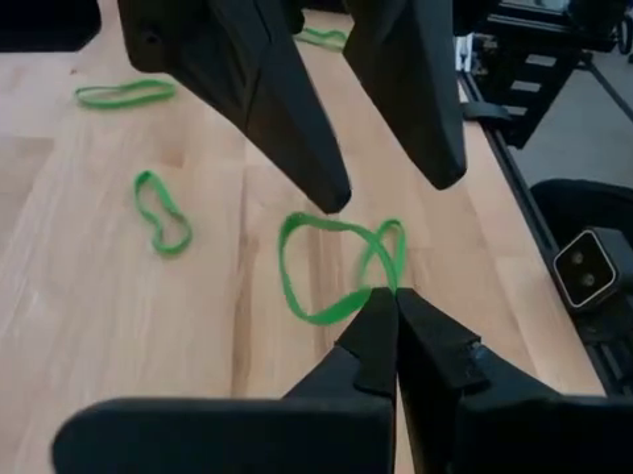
<question>Please report the distance between the lens and the spot at pixel (447, 258).</question>
<answer>12.2 inches</answer>
<question>Estimate depth: the spot at pixel (173, 345).</question>
<answer>9.7 inches</answer>
<question>Report the depth value at the spot at pixel (384, 78).</question>
<answer>5.4 inches</answer>
<question>Tell me if the spot at pixel (227, 67) is nearer to the camera than 11 inches. Reply YES or NO.</question>
<answer>YES</answer>
<question>Work out how far the spot at pixel (588, 91) is from the camera's viewpoint.</question>
<answer>89.1 inches</answer>
<question>How far is the spot at pixel (459, 192) from where the picture was taken?</question>
<answer>14.1 inches</answer>
<question>How far is the spot at pixel (227, 67) located from the spot at pixel (525, 252)?</question>
<answer>11.1 inches</answer>
